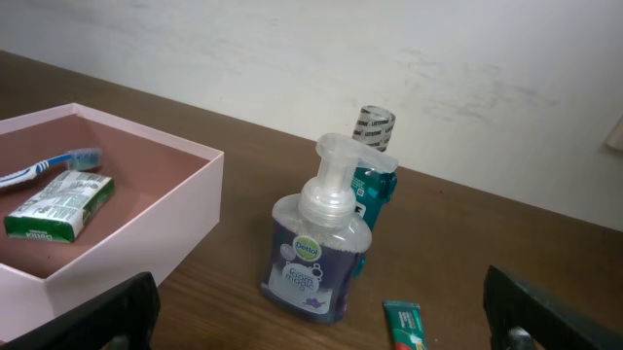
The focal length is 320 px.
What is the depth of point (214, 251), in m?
0.329
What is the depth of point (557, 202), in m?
0.579
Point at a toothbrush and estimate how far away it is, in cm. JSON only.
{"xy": [83, 159], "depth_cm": 35.3}
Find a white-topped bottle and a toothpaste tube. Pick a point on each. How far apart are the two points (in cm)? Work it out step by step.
White-topped bottle: pixel (321, 234), depth ≈ 23.1 cm
Toothpaste tube: pixel (403, 311), depth ≈ 29.7 cm
Difference in the image plane ≈ 11.7 cm
Depth difference = 29.7 - 23.1 = 6.6 cm
Total distance = sqrt(difference in the image plane^2 + depth difference^2) = sqrt(11.7^2 + 6.6^2) = 13.4 cm
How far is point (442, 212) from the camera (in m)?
0.499
